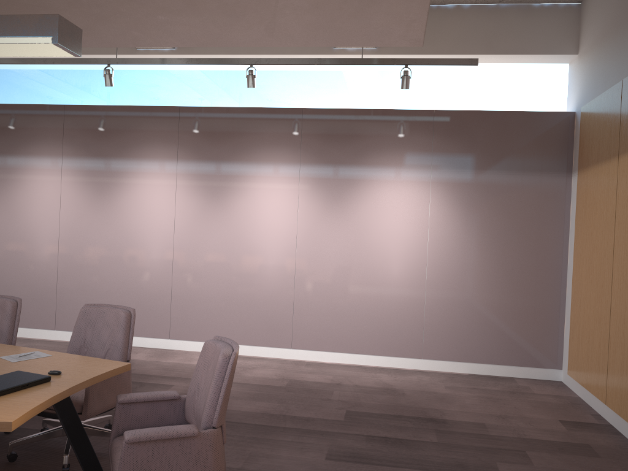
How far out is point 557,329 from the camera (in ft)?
20.2

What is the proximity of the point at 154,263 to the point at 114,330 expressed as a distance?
9.99 ft

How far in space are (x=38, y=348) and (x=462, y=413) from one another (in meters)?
4.96

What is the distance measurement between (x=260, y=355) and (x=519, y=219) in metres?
3.44

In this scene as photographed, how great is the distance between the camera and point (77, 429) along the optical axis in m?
3.04

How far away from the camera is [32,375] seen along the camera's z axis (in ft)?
9.02

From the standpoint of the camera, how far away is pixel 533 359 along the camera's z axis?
6.18 meters

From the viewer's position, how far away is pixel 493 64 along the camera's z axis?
21.5 feet

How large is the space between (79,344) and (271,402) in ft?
5.92

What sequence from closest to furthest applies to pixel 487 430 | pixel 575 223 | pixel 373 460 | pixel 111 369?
pixel 111 369
pixel 373 460
pixel 487 430
pixel 575 223

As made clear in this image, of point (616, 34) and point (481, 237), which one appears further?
point (481, 237)

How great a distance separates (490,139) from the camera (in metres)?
6.24

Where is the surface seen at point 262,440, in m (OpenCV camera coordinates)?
(-0.38, 1.52, 4.04)

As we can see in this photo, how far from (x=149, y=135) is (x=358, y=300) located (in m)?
3.31

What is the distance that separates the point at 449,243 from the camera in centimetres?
632

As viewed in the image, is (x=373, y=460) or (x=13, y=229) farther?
(x=13, y=229)

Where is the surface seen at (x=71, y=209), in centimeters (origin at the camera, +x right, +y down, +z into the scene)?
(-312, -33, 699)

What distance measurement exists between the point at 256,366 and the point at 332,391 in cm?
118

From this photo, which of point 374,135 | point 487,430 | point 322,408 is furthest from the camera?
point 374,135

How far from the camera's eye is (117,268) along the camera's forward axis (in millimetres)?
6903

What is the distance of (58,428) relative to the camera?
3.63m

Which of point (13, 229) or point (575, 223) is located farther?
point (13, 229)

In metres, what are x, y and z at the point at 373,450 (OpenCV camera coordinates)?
(0.43, 1.56, 3.94)
